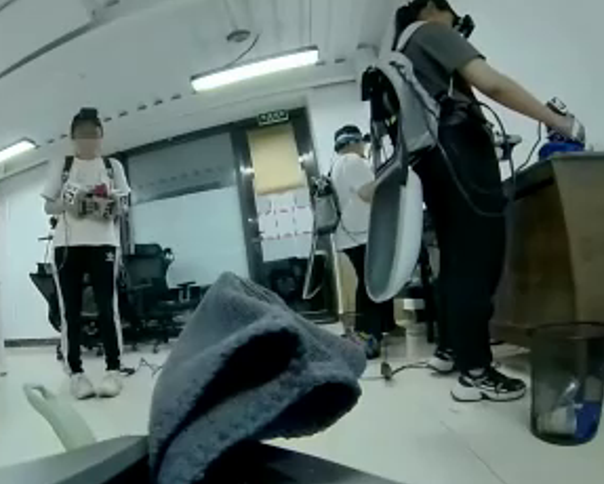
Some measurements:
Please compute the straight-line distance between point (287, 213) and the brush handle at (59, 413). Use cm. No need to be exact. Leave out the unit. 365
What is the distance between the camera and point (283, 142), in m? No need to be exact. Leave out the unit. 3.90
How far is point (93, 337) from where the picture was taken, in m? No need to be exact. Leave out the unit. 2.80
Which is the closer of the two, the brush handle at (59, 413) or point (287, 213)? brush handle at (59, 413)
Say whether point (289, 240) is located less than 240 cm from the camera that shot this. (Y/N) N
